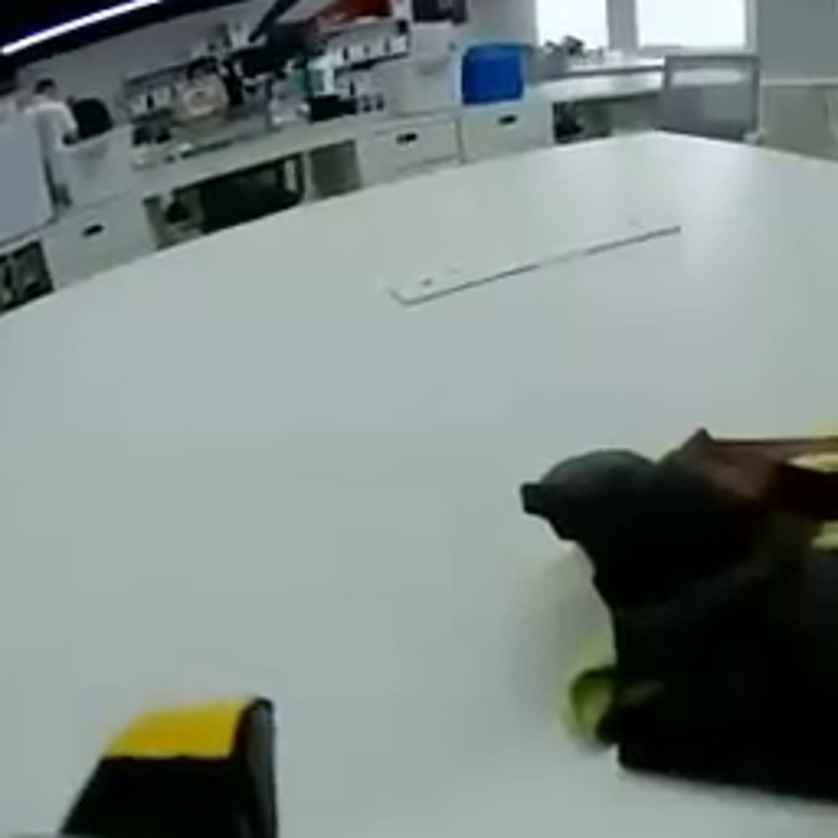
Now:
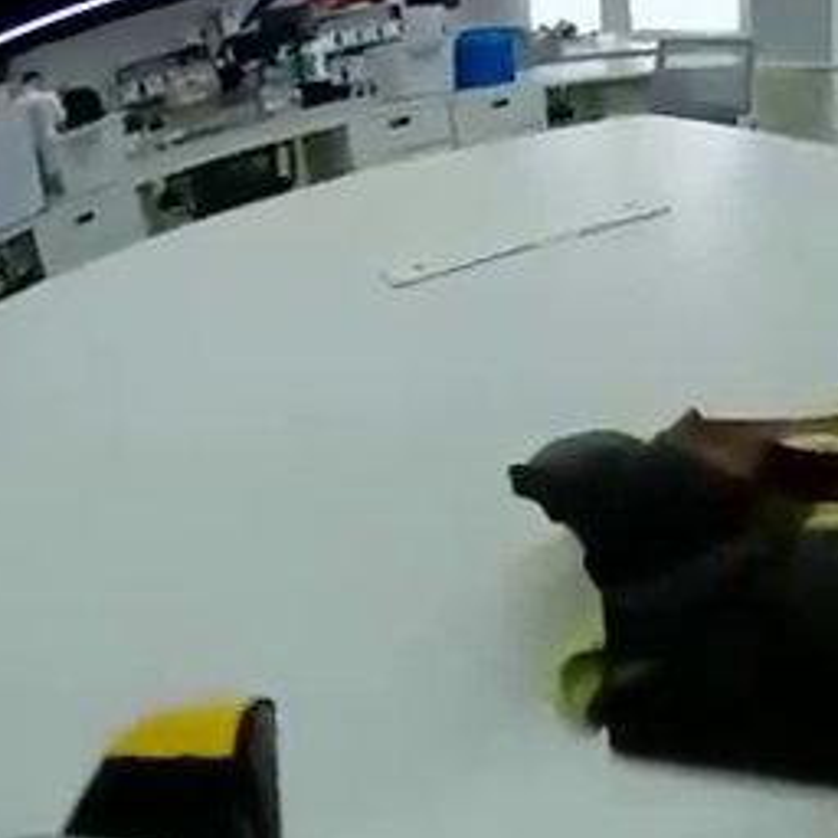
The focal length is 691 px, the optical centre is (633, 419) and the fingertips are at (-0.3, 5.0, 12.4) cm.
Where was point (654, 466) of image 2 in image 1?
[664, 485]
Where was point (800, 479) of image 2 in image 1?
[808, 499]
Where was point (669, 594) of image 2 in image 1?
[679, 614]
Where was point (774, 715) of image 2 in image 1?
[783, 732]
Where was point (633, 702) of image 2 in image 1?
[643, 719]
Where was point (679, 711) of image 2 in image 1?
[687, 729]
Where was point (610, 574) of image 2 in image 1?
[620, 594]
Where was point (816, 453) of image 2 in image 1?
[824, 472]
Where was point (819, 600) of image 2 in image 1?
[828, 620]
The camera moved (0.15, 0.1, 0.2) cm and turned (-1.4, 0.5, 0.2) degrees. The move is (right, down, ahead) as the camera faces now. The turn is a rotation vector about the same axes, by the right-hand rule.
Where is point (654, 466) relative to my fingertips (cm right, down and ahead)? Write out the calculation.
Same point in image 1: (664, 485)
Lens distortion: small
With the camera's turn undone = (664, 485) rotated by (1.4, -0.5, -0.2) degrees = (658, 468)
Shift in x = 658 - 654 = 4 px, too small to triangulate
Depth ≈ 22.7 cm
Right of the camera = (x - centre x) · depth / focal length = (654 - 633) · 22.7 / 691 = 0.7 cm
Down from the camera = (y - centre y) · depth / focal length = (466 - 419) · 22.7 / 691 = 1.5 cm
Offset = (right, down, depth) - fingertips = (0.7, 1.5, 22.7) - (-0.3, 5.0, 12.4) = (1.0, -3.5, 10.3) cm
Would the fingertips close on that exact spot? no
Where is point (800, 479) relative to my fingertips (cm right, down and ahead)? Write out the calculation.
Same point in image 1: (808, 499)
Lens distortion: small
With the camera's turn undone = (808, 499) rotated by (1.4, -0.5, -0.2) degrees = (801, 481)
Shift in y = 481 - 479 = 2 px, too small to triangulate
Depth ≈ 24.1 cm
Right of the camera ≈ 6.0 cm
Down from the camera ≈ 2.1 cm
Offset = (right, down, depth) - fingertips = (6.0, 2.1, 24.1) - (-0.3, 5.0, 12.4) = (6.3, -2.9, 11.7) cm
Would the fingertips close on that exact spot? no
